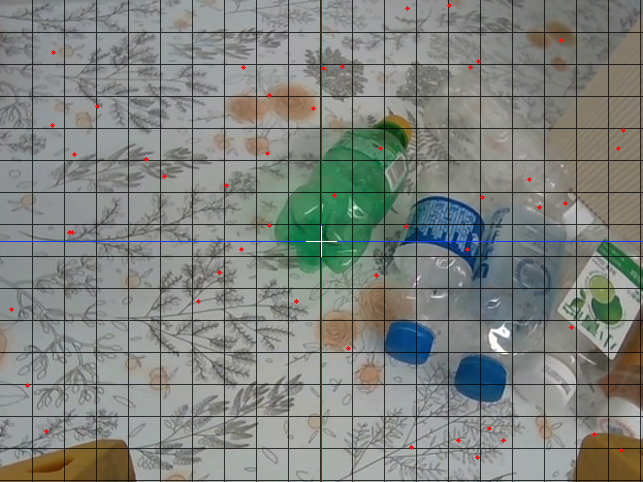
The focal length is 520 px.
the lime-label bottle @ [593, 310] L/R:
Right
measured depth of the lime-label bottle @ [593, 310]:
0.378 m
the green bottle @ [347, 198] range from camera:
0.330 m
